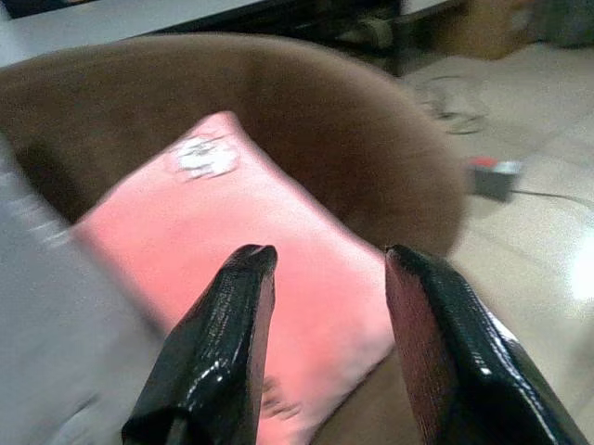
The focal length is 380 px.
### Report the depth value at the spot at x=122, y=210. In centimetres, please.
50.1 cm.

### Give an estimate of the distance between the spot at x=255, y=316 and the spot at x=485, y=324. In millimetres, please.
40 mm.

